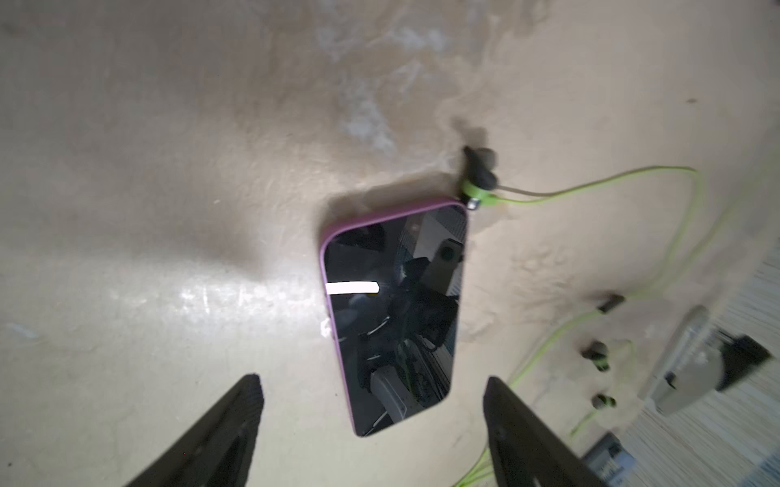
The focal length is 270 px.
The side-to-side move that centers the gripper on the purple-edged phone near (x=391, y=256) is 0.6 cm right.
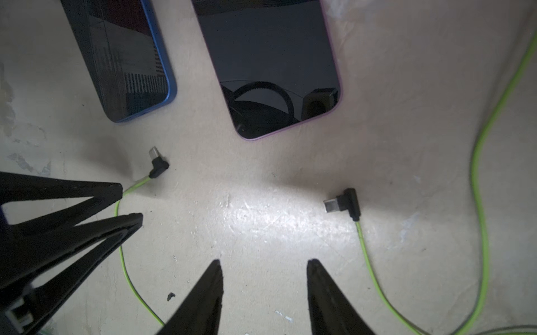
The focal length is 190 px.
The side-to-side move that centers the gripper on the blue-edged phone near (x=114, y=27) is 11.5 cm left.
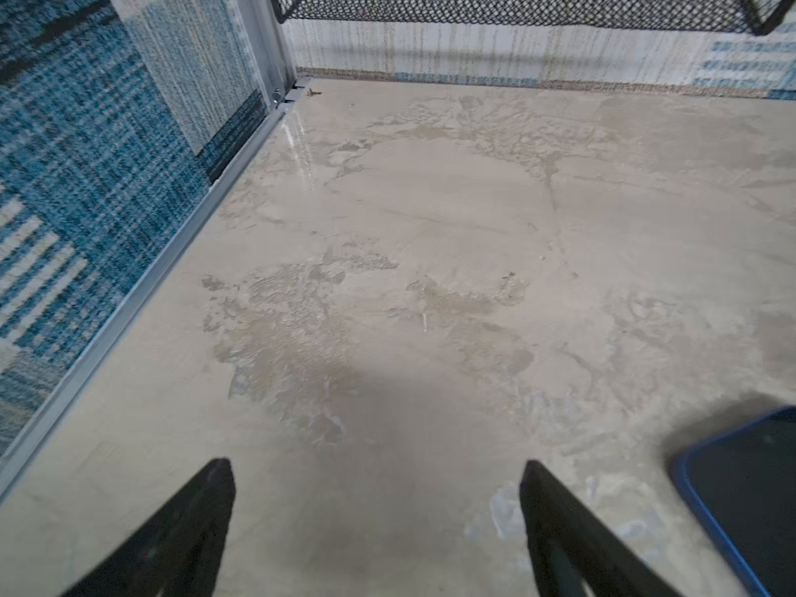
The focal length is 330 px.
The side-to-side move that centers the gripper on the blue-edged black phone is 16.0 cm right.
